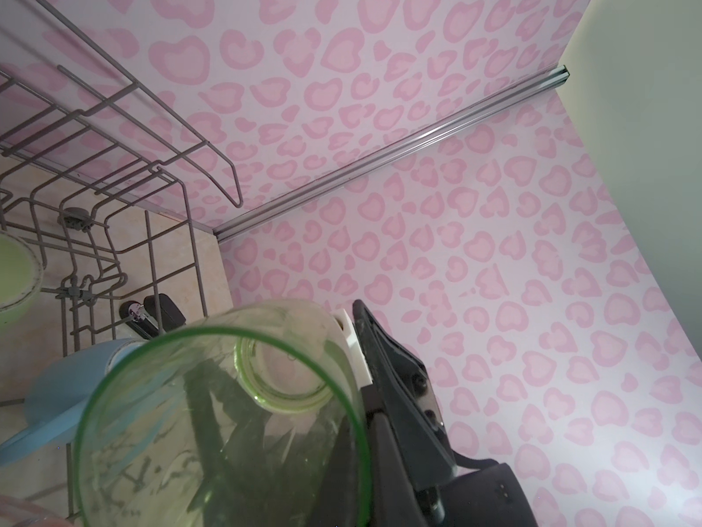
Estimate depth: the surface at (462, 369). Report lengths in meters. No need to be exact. 0.68 m
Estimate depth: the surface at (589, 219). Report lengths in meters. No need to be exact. 0.66 m
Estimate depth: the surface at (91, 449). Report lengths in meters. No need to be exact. 0.09 m
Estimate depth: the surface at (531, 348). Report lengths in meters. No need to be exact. 0.65 m
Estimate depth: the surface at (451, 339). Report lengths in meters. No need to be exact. 0.69 m
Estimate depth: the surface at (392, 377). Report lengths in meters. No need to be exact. 0.13 m
